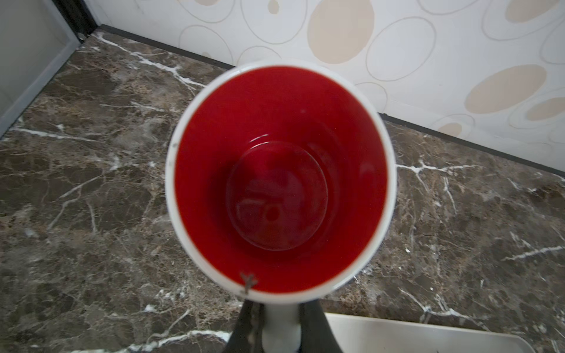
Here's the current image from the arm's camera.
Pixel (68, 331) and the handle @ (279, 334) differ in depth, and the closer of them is the handle @ (279, 334).
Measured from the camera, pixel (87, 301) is 20.4 cm away.
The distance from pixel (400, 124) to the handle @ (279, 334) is 45.7 cm.
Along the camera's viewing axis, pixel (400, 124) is 41.9 cm out.
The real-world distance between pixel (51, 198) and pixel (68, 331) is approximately 13.8 cm.
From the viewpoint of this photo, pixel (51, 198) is 23.0 cm away.
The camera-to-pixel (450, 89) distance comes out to 38.5 cm.
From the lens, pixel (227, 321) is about 22.5 cm away.
